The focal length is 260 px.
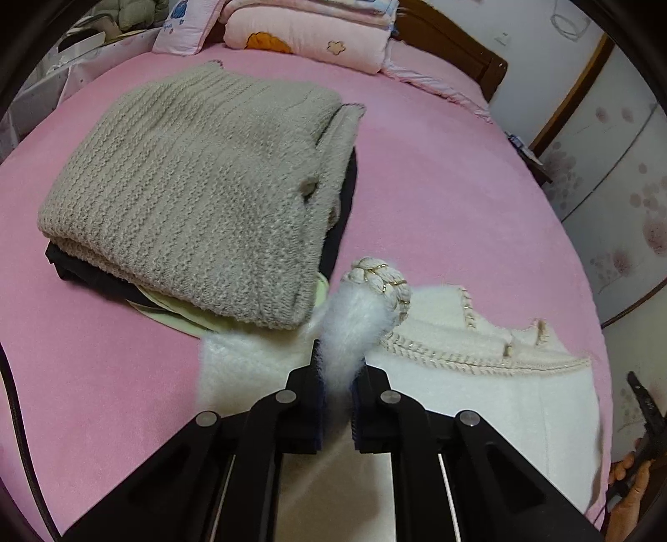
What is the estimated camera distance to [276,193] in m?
0.13

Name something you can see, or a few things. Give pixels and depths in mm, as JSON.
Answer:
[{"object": "cream knit garment", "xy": [480, 375], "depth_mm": 207}, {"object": "beige sweater", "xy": [196, 192], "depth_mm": 136}, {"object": "pink bed", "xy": [438, 188], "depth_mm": 377}]

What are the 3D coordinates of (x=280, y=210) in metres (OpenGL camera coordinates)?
(-0.027, 0.037, -0.127)

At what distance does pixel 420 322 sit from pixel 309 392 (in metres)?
0.16

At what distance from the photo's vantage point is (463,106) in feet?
2.90

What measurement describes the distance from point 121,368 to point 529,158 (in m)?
1.82

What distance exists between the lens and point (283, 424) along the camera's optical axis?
6.6cm

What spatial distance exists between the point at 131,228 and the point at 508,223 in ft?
1.80

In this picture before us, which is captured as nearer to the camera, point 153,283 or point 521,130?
point 153,283

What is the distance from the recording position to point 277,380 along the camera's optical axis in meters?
0.15

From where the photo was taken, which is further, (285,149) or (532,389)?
(532,389)

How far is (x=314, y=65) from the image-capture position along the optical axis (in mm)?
631

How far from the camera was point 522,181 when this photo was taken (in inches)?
24.74

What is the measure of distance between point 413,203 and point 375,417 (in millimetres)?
315

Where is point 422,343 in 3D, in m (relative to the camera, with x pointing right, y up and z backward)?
(0.074, -0.050, -0.201)

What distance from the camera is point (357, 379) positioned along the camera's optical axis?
9.0 centimetres

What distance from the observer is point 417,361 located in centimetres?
19.6

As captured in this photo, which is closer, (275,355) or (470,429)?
(470,429)
